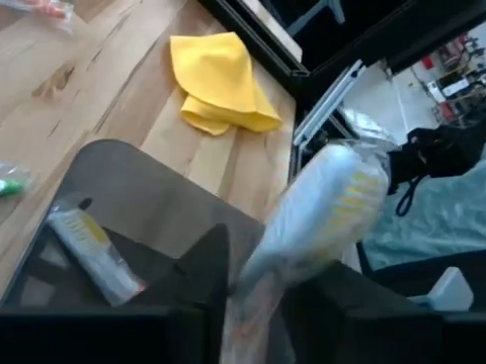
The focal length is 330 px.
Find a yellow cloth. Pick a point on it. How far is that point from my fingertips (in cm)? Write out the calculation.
Where the fingertips would meet: pixel (248, 242), depth: about 11.0 cm
Yellow cloth: pixel (226, 101), depth: about 36.2 cm
Forward = object depth - fingertip depth = 36.2 - 11.0 = 25.2 cm
Right of the fingertips: about -0.1 cm
Down from the fingertips: about -11.1 cm
Straight-line distance = sqrt(forward^2 + right^2 + down^2) = sqrt(25.2^2 + (-0.1)^2 + (-11.1)^2) = 27.5 cm
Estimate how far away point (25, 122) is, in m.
0.226
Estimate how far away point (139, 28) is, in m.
0.349
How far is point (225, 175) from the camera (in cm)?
34.7
